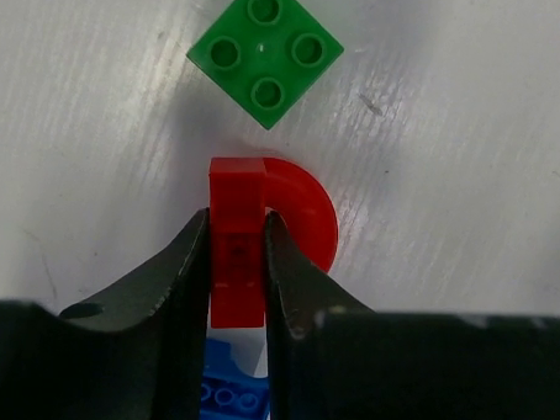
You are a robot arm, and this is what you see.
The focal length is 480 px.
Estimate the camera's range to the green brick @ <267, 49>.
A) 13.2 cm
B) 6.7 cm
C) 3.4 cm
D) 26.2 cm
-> A)
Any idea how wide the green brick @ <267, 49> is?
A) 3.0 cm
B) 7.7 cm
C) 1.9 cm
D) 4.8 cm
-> A)
